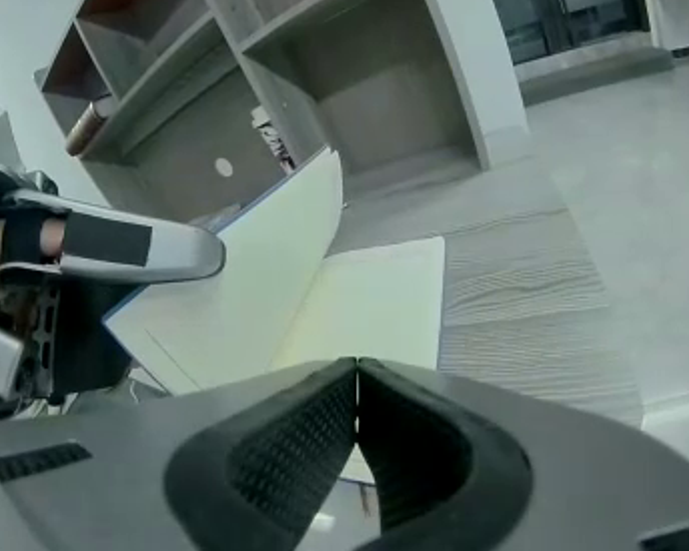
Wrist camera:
how far behind point 477,227, depth-wise, is point 569,63?
Answer: 1.508 m
Tell me the distance from the viewpoint to the cream page at pixel 379,305.
Answer: 0.261 m
Range to point 397,231?
Answer: 0.332 m
What is the depth value of point 505,251?
Answer: 0.233 m
What is the direct line distance between the cream page at pixel 379,305 and point 235,199?
Answer: 0.580 m
